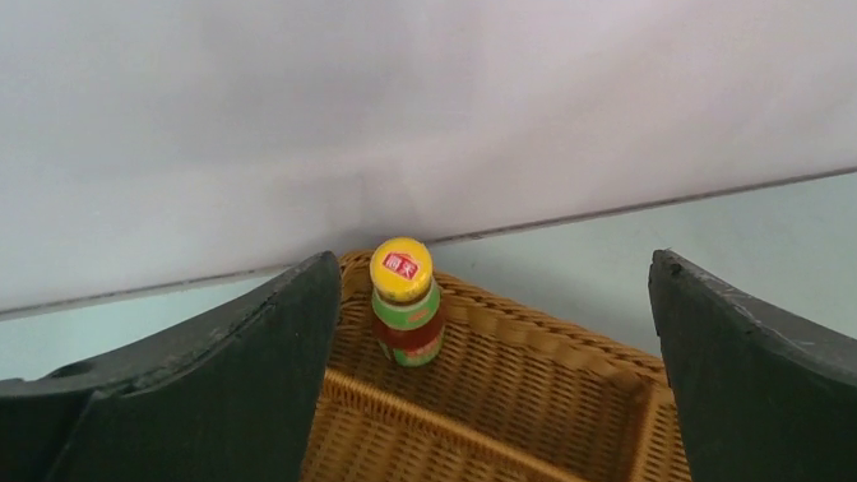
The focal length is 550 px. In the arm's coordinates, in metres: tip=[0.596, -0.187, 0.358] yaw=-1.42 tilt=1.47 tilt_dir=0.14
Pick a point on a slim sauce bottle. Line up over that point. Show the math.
Slim sauce bottle: at (408, 313)
Where the gripper would land: (452, 457)
Gap right in the image ≈ -0.033 m
Gap up in the image ≈ 0.056 m
Image right, in the arm's axes = (cos(yaw), sin(yaw)) = (cos(-1.42), sin(-1.42)) = (0.150, -0.989)
Image up, in the arm's axes = (-sin(yaw), cos(yaw)) = (0.989, 0.150)
Move = gap right × image right + gap up × image up = -0.033 × (0.150, -0.989) + 0.056 × (0.989, 0.150) = (0.050, 0.041) m
Goal = tip + move = (0.596, -0.187) + (0.050, 0.041) = (0.646, -0.146) m
Distance to move = √(0.050² + 0.041²) = 0.065 m
Lined up to begin with (within 0.02 m)? 0.065 ≥ 0.02, so no
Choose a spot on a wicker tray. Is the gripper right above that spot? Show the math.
Wicker tray: at (532, 417)
Where the gripper would land: (452, 457)
Gap right in the image ≈ 0.063 m
Gap up in the image ≈ 0.030 m
Image right, in the arm's axes = (cos(yaw), sin(yaw)) = (cos(-1.42), sin(-1.42)) = (0.150, -0.989)
Image up, in the arm's axes = (-sin(yaw), cos(yaw)) = (0.989, 0.150)
Move = gap right × image right + gap up × image up = 0.063 × (0.150, -0.989) + 0.030 × (0.989, 0.150) = (0.039, -0.058) m
Goal = tip + move = (0.596, -0.187) + (0.039, -0.058) = (0.635, -0.245) m
Distance to move = √(0.039² + (-0.058)²) = 0.070 m
Lined up (within 0.02 m)? 0.070 ≥ 0.02, so no
